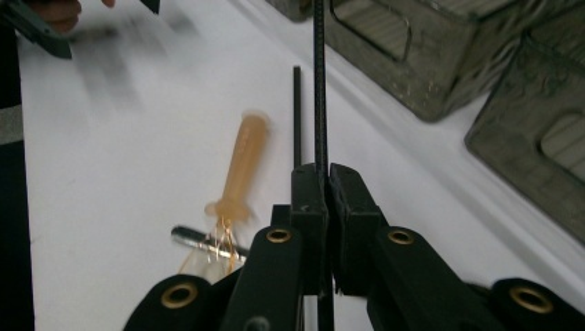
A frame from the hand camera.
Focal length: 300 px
How far off is point (138, 202) from whoever took this picture?
A) 20 cm
B) 35 cm
A

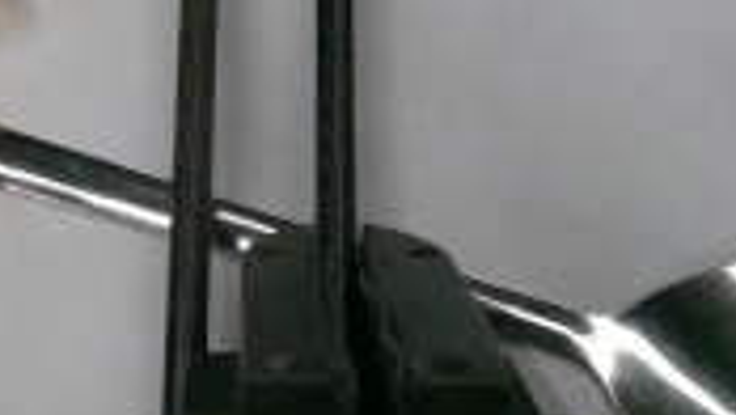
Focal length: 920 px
How far off is point (526, 366) from whoever took this picture?
A) 5 cm
B) 1 cm
C) 3 cm
D) 11 cm
D

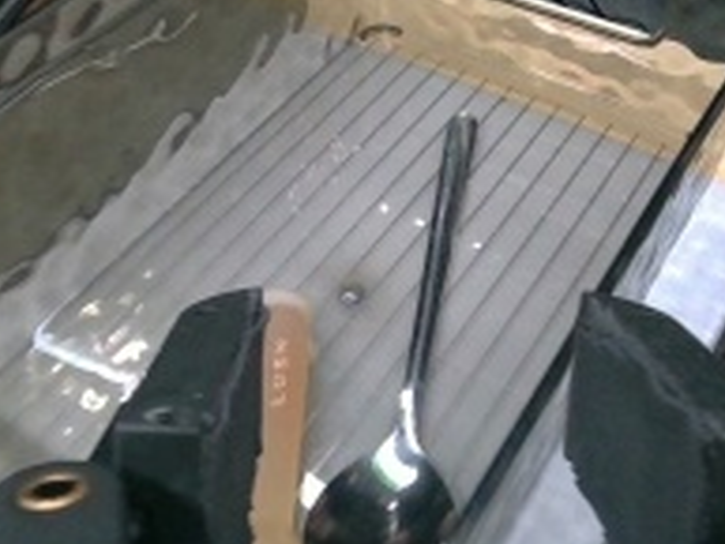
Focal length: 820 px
How far off is the metal spoon at (407, 452) from whoever took this picture?
A) 22 cm
B) 14 cm
A

